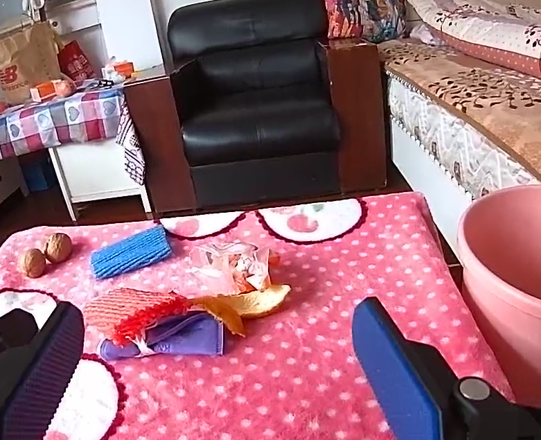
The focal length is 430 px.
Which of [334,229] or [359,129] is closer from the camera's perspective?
[334,229]

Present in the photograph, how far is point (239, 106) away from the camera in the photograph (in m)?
1.55

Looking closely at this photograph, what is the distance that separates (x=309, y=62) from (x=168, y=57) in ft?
2.34

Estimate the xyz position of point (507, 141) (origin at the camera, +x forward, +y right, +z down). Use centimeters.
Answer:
(64.4, 41.1, -12.6)

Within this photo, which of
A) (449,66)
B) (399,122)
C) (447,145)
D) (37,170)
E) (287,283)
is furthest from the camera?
(37,170)

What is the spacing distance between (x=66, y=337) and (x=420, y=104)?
116.5cm

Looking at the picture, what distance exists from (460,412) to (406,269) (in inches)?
12.13

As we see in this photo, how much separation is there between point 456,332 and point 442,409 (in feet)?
0.78

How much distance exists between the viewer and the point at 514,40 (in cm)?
90.9

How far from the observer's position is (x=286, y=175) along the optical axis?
4.988 feet

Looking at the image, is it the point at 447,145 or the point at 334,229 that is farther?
the point at 447,145

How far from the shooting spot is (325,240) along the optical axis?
437mm

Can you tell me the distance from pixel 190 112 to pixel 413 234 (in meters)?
1.28

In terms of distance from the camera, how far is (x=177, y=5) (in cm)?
187.7

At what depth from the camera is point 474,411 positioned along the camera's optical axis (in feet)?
0.24

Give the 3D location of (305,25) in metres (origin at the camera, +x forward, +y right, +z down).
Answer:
(1.720, 0.166, -0.837)

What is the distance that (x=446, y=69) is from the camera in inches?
42.52

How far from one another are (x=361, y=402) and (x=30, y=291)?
1.168 feet

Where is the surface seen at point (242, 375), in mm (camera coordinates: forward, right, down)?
(296, -18, 113)

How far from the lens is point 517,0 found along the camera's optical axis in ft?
5.50

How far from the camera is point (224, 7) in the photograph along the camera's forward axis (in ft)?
5.80

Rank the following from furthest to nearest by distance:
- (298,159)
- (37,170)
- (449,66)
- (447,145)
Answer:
(37,170)
(298,159)
(449,66)
(447,145)

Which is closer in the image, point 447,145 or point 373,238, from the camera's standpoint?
point 373,238
